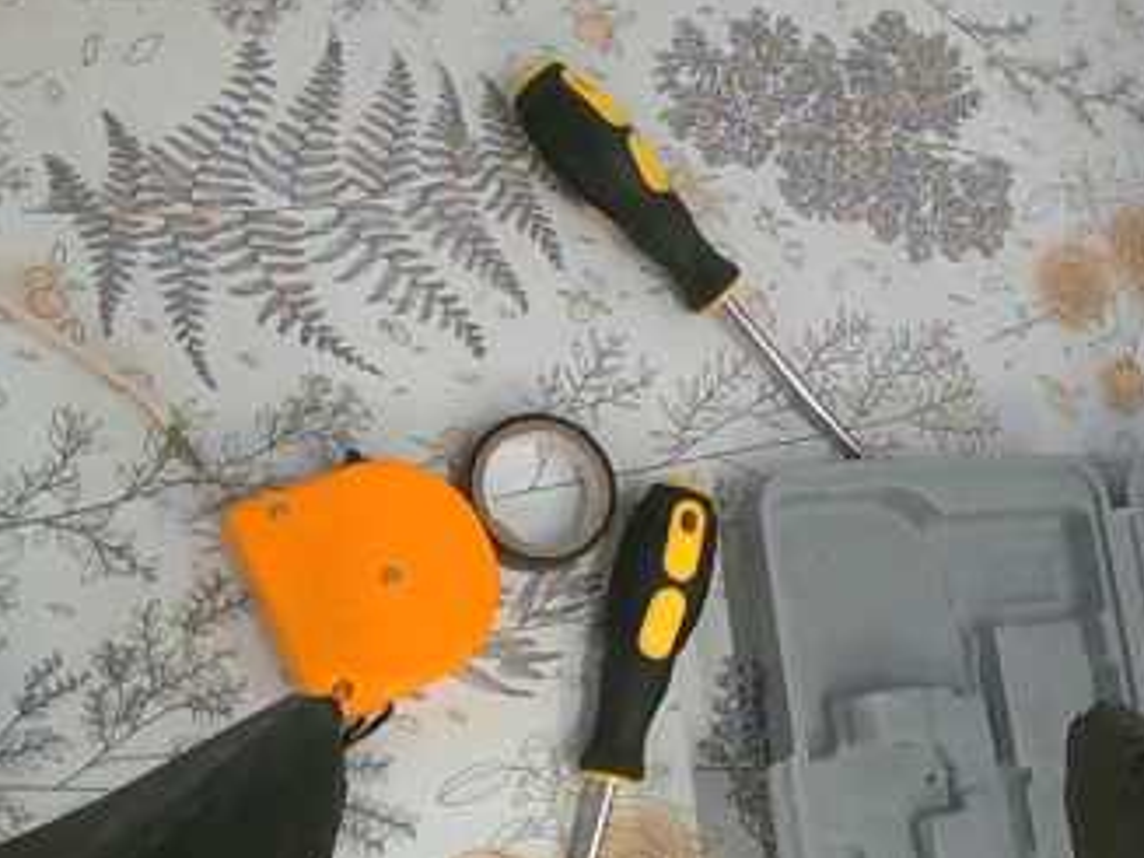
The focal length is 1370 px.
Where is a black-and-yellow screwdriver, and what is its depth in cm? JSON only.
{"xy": [578, 131], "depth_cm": 38.0}
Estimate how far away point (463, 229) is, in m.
0.38
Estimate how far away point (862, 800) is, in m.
0.38
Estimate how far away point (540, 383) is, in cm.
38.3
